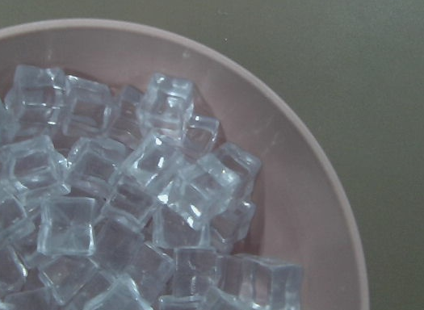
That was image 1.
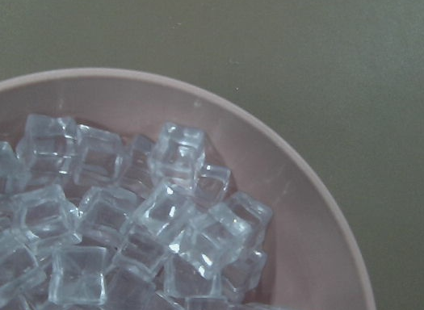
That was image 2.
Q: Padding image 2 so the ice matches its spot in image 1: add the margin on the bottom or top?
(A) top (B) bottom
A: (B)
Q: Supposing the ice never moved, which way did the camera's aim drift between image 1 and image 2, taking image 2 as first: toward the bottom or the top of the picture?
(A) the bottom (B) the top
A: (A)
